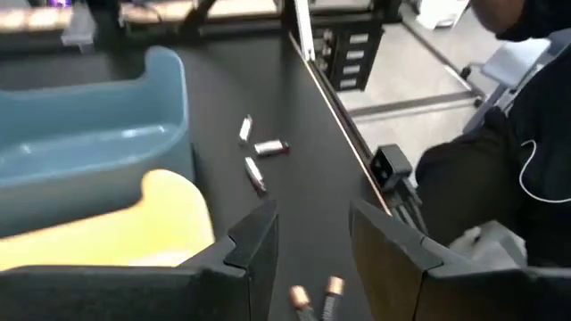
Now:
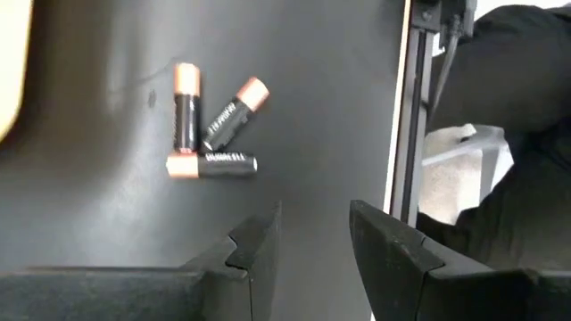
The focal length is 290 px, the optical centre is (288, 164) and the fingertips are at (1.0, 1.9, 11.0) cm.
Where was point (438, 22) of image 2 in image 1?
[401, 200]
